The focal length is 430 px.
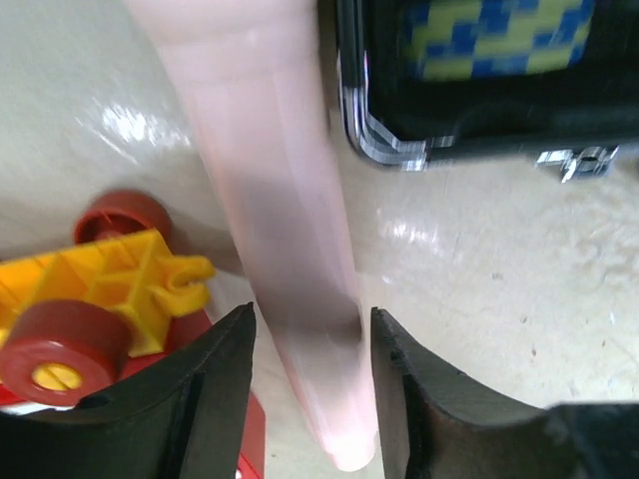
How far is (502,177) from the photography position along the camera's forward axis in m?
0.14

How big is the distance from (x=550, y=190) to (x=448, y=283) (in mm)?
50

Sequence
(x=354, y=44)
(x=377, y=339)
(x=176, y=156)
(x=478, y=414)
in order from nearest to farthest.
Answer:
(x=478, y=414) < (x=354, y=44) < (x=377, y=339) < (x=176, y=156)

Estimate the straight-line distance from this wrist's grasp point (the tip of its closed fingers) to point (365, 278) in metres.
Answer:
0.03

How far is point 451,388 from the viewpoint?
0.252ft

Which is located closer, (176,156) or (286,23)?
(286,23)

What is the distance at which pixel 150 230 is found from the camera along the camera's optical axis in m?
0.14

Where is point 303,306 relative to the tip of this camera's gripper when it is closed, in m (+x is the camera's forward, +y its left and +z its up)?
(-0.017, 0.002, 0.005)

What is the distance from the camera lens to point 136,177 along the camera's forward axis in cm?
14.0

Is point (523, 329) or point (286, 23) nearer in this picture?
point (286, 23)

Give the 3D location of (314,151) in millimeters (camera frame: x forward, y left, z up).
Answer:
(110, 1, 23)

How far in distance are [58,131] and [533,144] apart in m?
0.13

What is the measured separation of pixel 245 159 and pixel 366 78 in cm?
3.5

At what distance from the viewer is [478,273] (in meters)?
0.17

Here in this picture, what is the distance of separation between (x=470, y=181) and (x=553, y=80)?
0.05 meters

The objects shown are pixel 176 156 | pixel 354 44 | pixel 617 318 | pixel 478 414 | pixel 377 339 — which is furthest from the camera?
pixel 617 318

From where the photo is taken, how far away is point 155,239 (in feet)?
0.43

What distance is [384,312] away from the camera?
13.1 centimetres

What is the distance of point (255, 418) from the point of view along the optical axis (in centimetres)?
17.5

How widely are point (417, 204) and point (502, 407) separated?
9.3cm

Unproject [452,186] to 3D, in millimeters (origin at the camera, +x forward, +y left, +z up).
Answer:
(146, -46, 18)

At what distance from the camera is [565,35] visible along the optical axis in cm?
8.0

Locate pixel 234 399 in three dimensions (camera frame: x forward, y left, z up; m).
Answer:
(0.113, 0.022, -0.042)

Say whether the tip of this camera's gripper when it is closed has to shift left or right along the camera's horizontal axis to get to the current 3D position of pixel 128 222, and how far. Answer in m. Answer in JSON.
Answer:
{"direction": "left", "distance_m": 0.059}

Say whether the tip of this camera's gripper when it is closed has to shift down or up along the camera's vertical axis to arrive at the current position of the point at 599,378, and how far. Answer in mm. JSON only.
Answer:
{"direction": "down", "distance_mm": 42}

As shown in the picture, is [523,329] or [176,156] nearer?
[176,156]
